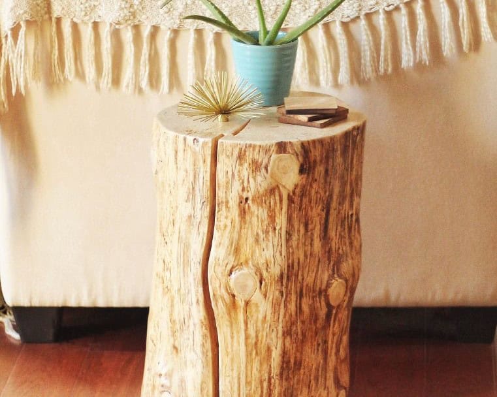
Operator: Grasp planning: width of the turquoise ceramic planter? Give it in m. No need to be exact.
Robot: 0.1 meters
